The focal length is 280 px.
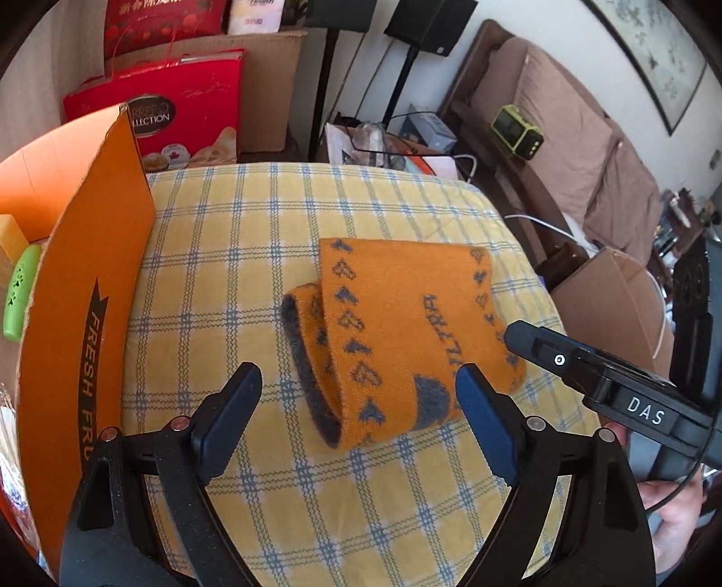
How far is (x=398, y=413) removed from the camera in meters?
0.11

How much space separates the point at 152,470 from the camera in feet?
0.17

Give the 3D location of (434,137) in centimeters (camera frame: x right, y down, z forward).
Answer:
(20.5, -42.9, 64.4)

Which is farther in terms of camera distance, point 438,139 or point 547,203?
point 438,139

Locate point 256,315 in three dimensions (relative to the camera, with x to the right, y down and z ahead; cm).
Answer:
(-5.8, 1.1, 15.2)

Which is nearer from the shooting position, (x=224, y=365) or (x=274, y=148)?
(x=224, y=365)

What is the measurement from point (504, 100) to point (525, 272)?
0.68 m

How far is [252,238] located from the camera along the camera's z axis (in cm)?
17.8

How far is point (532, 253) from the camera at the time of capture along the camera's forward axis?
1.375ft

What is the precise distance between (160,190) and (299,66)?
63.6 cm

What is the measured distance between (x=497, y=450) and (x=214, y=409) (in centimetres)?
8.8

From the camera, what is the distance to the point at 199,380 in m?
0.12

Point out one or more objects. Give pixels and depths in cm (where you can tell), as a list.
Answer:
- yellow checked cloth (280, 244): 18.2 cm
- orange sock (397, 334): 13.6 cm
- open orange box (90, 289)

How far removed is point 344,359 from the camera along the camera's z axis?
119 mm

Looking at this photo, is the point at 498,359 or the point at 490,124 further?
the point at 490,124

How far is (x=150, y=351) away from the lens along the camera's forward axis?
121mm

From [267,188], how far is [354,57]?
69.8 cm

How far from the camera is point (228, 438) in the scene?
0.241ft
